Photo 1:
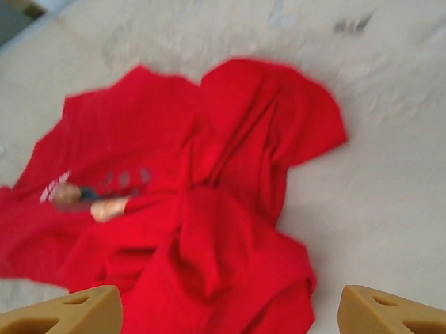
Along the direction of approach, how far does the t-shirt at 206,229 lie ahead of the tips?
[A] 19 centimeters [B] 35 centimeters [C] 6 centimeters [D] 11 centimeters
D
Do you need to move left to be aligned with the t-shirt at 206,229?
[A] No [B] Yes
B
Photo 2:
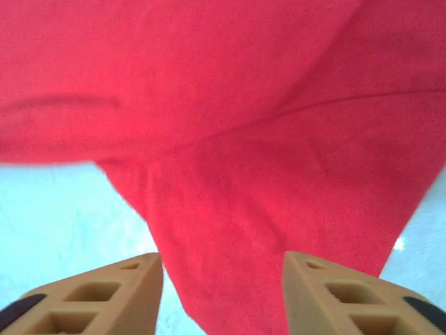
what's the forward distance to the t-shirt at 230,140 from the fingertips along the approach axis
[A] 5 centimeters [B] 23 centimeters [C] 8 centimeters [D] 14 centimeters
C
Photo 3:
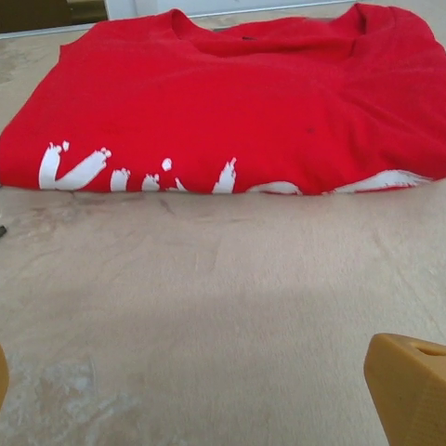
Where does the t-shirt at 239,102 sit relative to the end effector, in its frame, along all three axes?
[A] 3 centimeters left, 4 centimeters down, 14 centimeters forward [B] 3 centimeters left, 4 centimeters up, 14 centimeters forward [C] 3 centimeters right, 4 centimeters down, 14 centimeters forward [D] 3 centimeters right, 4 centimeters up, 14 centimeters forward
D
